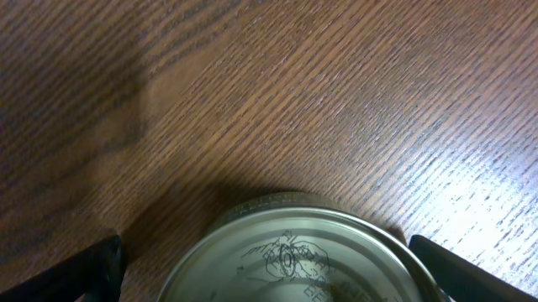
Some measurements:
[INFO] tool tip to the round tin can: 0.030m
